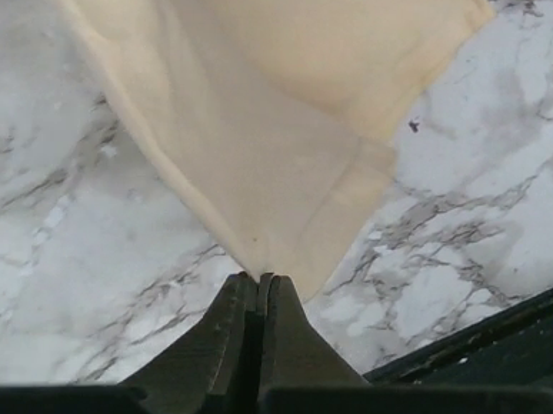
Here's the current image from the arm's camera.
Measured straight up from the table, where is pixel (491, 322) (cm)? 0.0 centimeters
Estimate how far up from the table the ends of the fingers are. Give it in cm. 15.4 centimeters
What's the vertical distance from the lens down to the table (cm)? 29.2 centimeters
